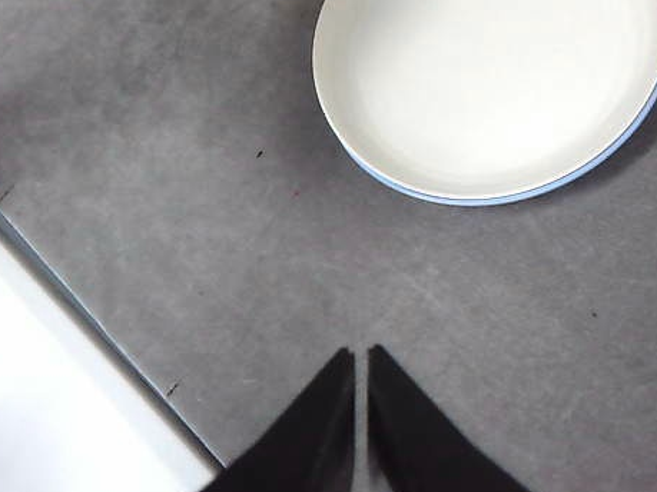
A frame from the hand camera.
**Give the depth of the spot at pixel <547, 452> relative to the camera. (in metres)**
Maybe 0.312 metres.

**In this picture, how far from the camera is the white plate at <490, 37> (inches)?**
15.1 inches or so.

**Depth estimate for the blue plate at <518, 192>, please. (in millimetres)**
336 millimetres or so.

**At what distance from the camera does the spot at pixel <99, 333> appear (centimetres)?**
43.0 centimetres.

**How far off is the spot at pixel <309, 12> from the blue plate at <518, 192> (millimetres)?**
I'd say 213 millimetres.

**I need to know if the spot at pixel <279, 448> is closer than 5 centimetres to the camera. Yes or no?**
No

